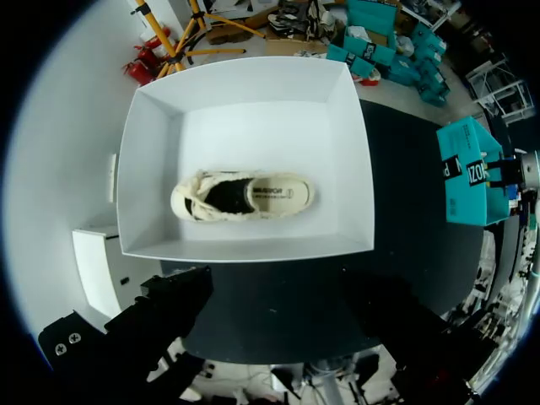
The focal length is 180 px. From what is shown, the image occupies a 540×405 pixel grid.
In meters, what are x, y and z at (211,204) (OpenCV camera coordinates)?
(-0.105, -0.005, 0.280)

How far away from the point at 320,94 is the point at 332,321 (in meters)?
0.512

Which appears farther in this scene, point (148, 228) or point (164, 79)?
point (148, 228)

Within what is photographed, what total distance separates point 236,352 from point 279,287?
0.243 meters

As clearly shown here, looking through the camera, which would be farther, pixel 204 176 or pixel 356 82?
pixel 356 82

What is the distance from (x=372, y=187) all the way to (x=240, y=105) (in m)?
0.314

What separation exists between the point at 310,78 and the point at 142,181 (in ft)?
1.195

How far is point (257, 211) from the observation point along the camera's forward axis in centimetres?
26.7

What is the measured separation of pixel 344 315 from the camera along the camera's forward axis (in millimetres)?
349

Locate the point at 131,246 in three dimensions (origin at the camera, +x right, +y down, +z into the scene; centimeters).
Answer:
(-24.9, 6.8, 22.9)

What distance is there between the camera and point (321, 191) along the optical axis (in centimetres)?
34.4

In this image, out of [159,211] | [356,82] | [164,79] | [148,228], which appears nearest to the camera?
[164,79]

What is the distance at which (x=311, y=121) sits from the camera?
34.2cm

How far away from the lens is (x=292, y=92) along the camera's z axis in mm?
306

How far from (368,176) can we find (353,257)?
207mm

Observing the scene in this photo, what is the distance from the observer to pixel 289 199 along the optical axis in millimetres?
312

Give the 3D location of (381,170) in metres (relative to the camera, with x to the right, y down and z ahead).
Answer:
(0.241, -0.085, 0.346)

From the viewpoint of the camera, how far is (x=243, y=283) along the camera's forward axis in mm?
345

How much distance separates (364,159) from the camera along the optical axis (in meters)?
0.217

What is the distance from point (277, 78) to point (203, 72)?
128 mm

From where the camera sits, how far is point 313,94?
1.015 ft

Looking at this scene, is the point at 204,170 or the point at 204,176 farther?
the point at 204,170

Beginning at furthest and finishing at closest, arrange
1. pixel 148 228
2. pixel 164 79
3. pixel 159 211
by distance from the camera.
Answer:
1. pixel 159 211
2. pixel 148 228
3. pixel 164 79
